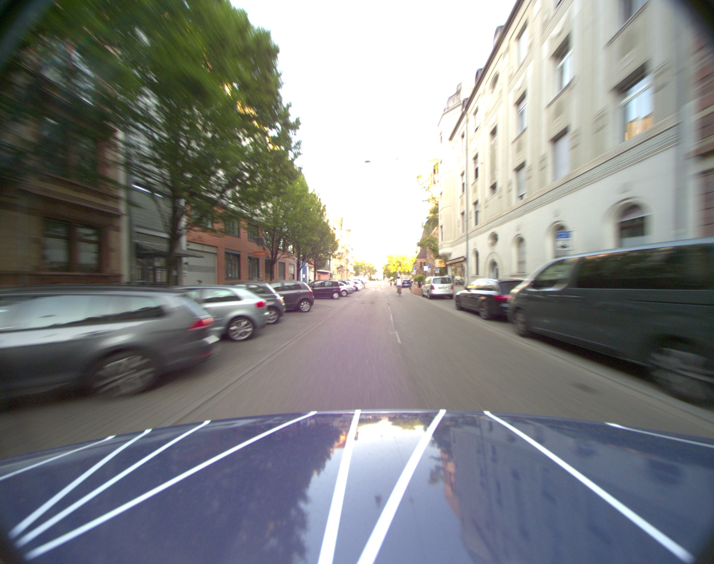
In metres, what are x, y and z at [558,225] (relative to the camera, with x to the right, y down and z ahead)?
(8.41, -2.48, 10.52)

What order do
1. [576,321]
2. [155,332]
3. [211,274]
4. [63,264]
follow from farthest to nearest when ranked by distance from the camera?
[211,274] → [63,264] → [576,321] → [155,332]

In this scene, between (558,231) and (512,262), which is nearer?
(558,231)

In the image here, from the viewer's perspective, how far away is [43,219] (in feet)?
31.0

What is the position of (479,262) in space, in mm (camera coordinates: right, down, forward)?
(9111, -1640, 18788)

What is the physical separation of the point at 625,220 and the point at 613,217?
319mm

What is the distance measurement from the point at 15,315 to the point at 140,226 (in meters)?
13.7

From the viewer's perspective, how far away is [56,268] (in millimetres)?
12189

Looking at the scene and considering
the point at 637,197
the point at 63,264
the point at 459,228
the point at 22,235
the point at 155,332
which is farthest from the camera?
the point at 459,228

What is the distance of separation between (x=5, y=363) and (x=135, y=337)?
107cm

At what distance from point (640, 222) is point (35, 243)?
2149 centimetres

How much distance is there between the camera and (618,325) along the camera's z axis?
11.6ft

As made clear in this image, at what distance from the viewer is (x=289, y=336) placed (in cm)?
761

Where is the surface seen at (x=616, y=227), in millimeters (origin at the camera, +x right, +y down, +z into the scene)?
(8348, -1867, 8120)

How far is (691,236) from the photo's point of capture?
5.89 m

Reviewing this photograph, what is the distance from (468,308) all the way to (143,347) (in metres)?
10.4

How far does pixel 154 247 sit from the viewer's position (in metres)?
13.7

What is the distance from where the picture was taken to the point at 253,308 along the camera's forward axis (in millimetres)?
6474

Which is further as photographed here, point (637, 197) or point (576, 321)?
point (637, 197)

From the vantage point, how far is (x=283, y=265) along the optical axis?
1295 inches

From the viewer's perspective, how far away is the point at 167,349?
3514 mm

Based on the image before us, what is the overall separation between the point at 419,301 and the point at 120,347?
1555 cm
